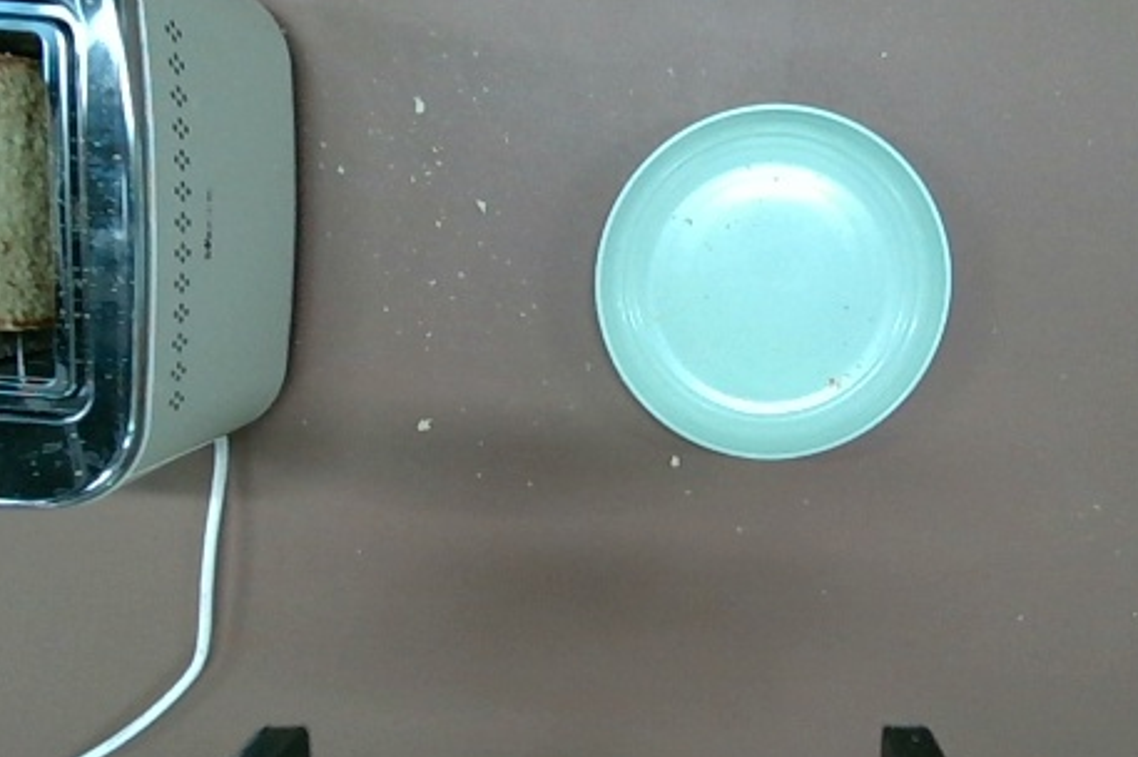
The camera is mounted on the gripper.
Toward the toaster at pixel column 168, row 70 in the image: is the mint-green plate at pixel column 770, row 257 moved up or down? up
Is the gripper opening of 40 centimetres too narrow to fit around the mint-green plate at pixel column 770, row 257? Yes or no? no
Left or right: which way does the mint-green plate at pixel column 770, row 257 travel to reach the toaster at pixel column 168, row 70 in this shot? left
